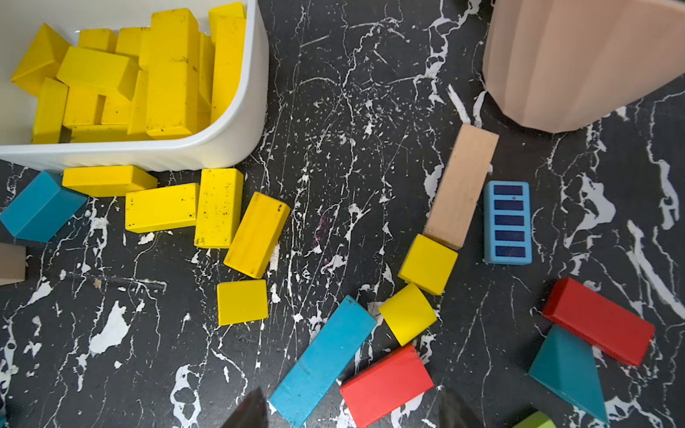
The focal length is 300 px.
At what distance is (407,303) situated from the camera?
0.20 metres

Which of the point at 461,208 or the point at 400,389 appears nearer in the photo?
the point at 400,389

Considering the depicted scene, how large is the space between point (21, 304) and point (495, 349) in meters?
0.39

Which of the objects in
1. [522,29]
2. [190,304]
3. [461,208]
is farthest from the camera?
[190,304]

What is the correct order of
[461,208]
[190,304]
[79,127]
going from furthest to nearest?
[79,127] → [190,304] → [461,208]

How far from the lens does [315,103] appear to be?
0.27 metres

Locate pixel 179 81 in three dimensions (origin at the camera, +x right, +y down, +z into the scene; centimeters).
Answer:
(-11.7, -8.8, 22.7)

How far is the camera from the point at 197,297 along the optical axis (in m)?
0.24

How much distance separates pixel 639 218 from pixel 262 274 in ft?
0.97

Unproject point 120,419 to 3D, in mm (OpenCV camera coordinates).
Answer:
(-172, 150, 226)

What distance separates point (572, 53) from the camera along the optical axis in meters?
0.16

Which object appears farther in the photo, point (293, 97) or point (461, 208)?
point (293, 97)

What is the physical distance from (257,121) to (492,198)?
190 millimetres

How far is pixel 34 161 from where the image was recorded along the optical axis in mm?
236

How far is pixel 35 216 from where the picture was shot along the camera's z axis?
0.810 ft

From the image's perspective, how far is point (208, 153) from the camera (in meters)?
0.23

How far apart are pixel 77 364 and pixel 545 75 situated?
394mm

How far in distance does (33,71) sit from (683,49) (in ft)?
1.48

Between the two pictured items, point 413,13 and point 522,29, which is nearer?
point 522,29

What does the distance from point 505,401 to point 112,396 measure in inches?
11.82

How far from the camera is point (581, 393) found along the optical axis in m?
0.17

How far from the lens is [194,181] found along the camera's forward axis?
0.27 m

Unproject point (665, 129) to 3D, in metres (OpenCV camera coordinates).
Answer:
(0.258, -0.062, 0.231)
